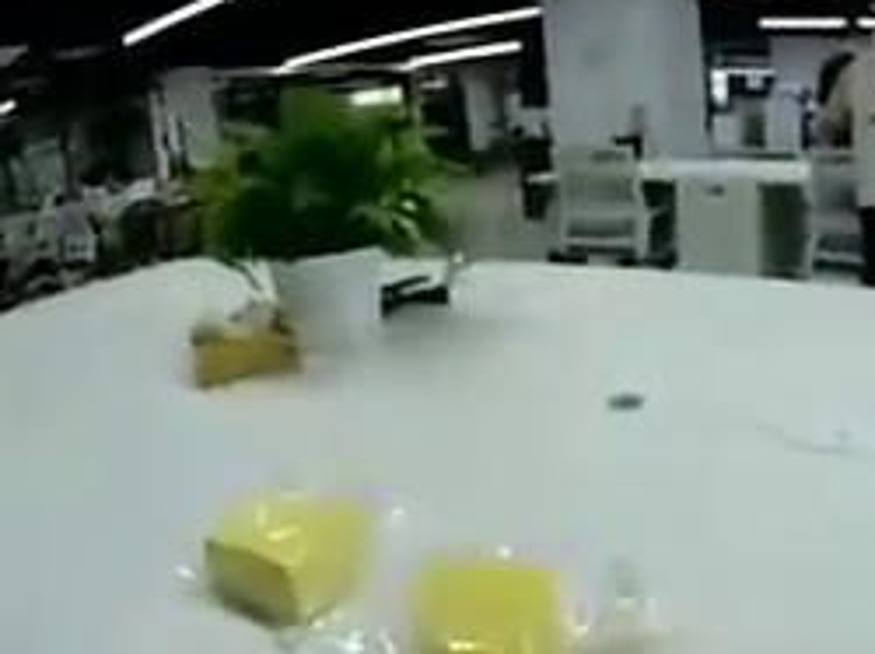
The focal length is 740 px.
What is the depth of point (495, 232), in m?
5.46
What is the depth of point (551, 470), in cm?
58.2
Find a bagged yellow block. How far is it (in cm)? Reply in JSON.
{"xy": [288, 550], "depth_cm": 42.8}
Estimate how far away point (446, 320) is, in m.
1.05
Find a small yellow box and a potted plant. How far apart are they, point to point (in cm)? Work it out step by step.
Small yellow box: at (491, 627), depth: about 34.8 cm
Potted plant: at (334, 190), depth: about 87.9 cm
Offset in the image plane: about 39.6 cm
Depth offset = 87.9 - 34.8 = 53.1 cm
Total distance = sqrt(offset in the image plane^2 + depth offset^2) = sqrt(39.6^2 + 53.1^2) = 66.2 cm
